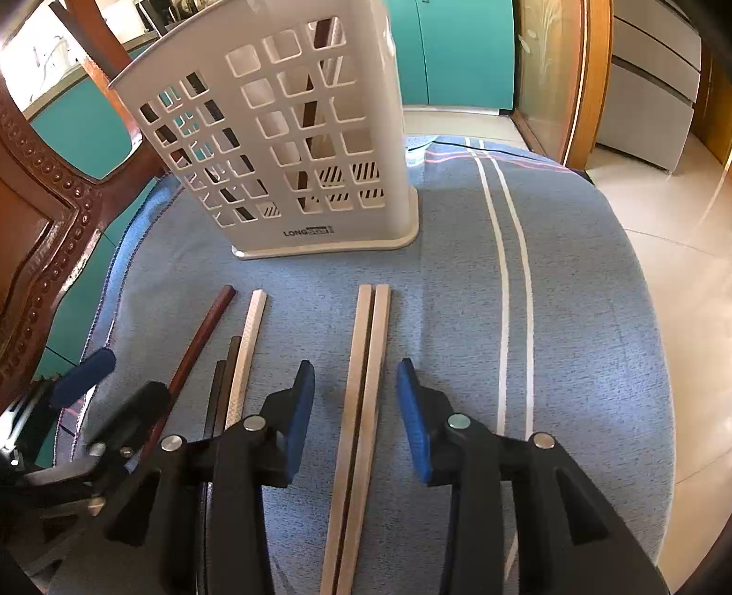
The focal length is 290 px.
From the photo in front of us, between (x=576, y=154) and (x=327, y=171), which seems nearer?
(x=327, y=171)

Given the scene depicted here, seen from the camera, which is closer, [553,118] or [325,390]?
[325,390]

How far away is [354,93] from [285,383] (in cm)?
13.4

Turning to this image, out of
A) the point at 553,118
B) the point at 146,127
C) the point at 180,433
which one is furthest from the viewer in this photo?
the point at 553,118

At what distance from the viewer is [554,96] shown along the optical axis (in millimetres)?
612

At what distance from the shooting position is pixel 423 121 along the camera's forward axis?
3.741 ft

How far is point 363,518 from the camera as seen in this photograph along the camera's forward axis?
0.09m

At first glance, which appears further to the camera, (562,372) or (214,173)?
(214,173)

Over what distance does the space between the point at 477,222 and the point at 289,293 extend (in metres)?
0.12

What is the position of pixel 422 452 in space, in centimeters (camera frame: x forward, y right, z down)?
(7.2, 1.6, 4.3)

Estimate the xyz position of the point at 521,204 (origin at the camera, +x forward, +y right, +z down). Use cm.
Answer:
(15.9, 10.0, -5.9)

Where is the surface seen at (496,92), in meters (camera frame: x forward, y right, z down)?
(1.010, 0.630, -0.970)

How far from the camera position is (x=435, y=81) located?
1.04 metres

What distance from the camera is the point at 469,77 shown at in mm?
983

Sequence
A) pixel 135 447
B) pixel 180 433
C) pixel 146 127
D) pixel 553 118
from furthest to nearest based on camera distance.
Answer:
1. pixel 553 118
2. pixel 180 433
3. pixel 146 127
4. pixel 135 447

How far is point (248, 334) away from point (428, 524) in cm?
13.1

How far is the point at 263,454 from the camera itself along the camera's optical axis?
0.219 feet

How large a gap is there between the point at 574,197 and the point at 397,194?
0.433 feet

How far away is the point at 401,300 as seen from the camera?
0.15 m

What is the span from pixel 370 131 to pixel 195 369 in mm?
159

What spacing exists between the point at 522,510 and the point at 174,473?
3.56 inches

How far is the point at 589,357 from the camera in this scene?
0.10 meters

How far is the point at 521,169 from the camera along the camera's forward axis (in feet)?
0.58
